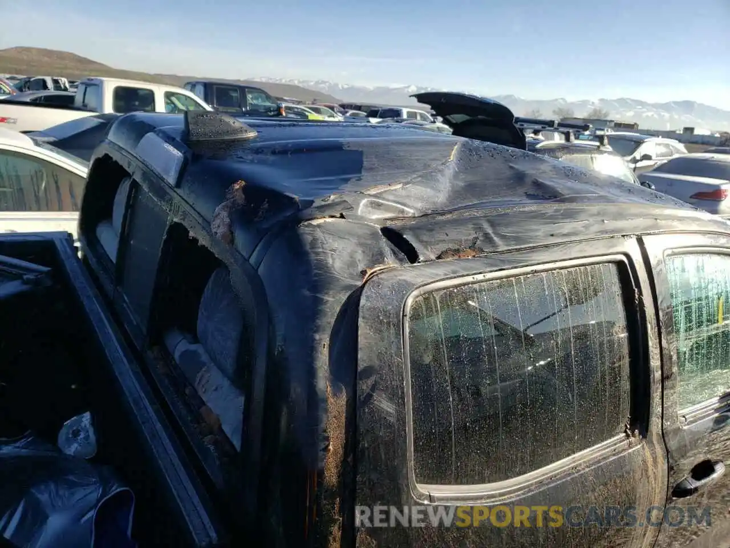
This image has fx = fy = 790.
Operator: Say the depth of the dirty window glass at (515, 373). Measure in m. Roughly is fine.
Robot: 2.04 m
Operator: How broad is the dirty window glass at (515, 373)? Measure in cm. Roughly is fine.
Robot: 65 cm
